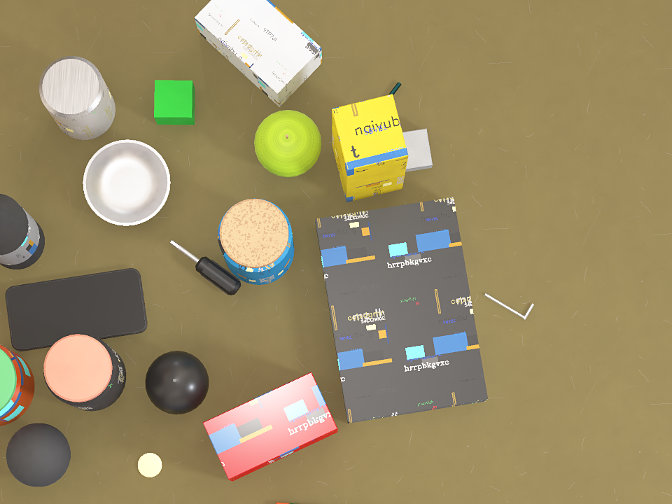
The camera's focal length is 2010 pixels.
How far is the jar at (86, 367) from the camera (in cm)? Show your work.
Real size ≈ 7.1 cm
Endpoints: (69, 403), (101, 340)
Apparent size = sqrt((101 - 69)^2 + (403 - 340)^2) = 71 px
Depth = focal length * real size / apparent size = 2010 * 7.1 / 71 = 201.0 cm
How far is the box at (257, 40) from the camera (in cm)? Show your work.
Real size ≈ 8.1 cm
Endpoints: (234, 65), (283, 12)
Apparent size = sqrt((283 - 234)^2 + (65 - 12)^2) = 72 px
Depth = focal length * real size / apparent size = 2010 * 8.1 / 72 = 226.1 cm
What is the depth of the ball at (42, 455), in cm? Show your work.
Real size ≈ 6.5 cm
Endpoints: (6, 455), (70, 455)
Apparent size = 70 - 6 = 64 px
Depth = focal length * real size / apparent size = 2010 * 6.5 / 64 = 204.1 cm
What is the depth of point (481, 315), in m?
2.14
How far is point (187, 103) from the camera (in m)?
2.13
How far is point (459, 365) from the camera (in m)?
2.10
